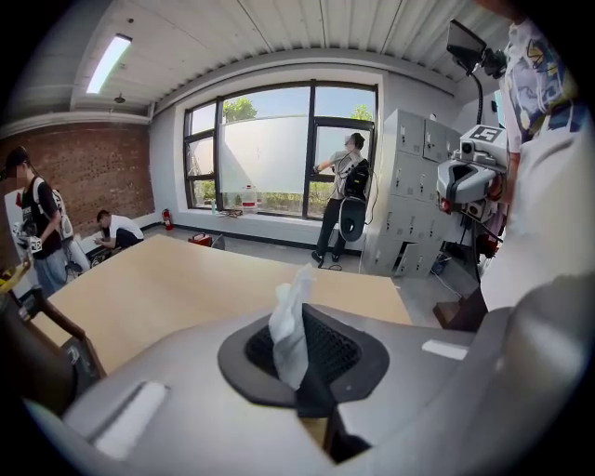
Looking at this photo, is the spot at pixel (411, 205) or the spot at pixel (370, 132) farther from where the picture was taken?
the spot at pixel (370, 132)
Looking at this photo, is the spot at pixel (334, 201) or the spot at pixel (244, 166) farther from where the picture was taken?
the spot at pixel (244, 166)
Looking at this photo, is the spot at pixel (407, 305) or the spot at pixel (299, 175) farther from where the picture was taken?
the spot at pixel (299, 175)
I'd like to know the distance between the spot at pixel (411, 205) and the spot at pixel (244, 166). Answer in m.
2.48 metres
Range to the spot at pixel (259, 126), in m?
1.89 metres
